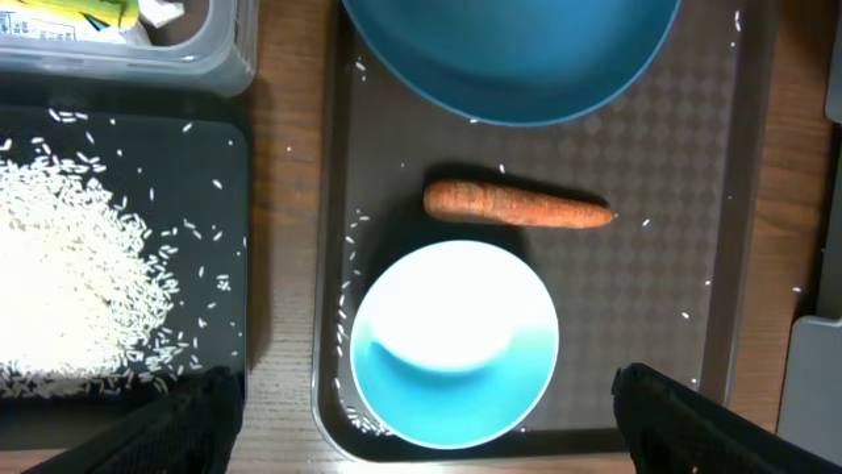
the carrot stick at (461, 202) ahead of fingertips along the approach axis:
0.166 meters
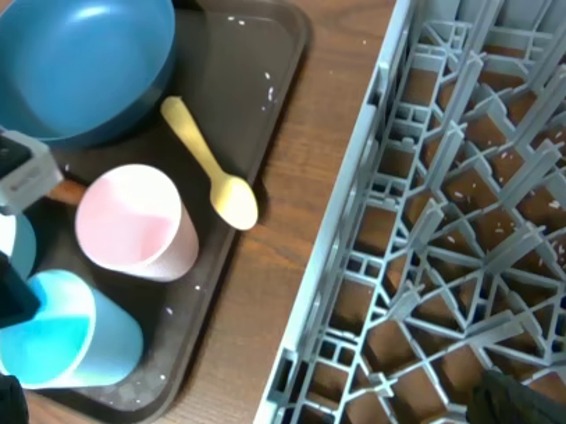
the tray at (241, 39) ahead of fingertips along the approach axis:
0.412 meters
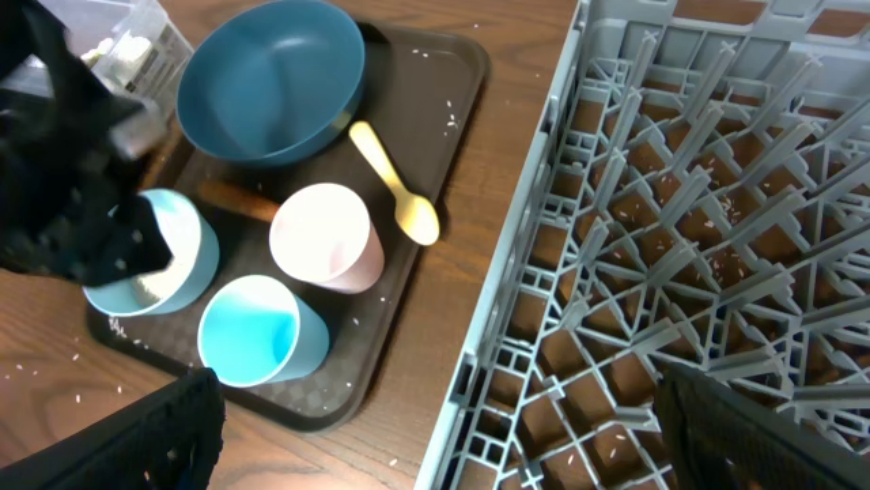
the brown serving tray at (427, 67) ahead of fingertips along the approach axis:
0.433 meters
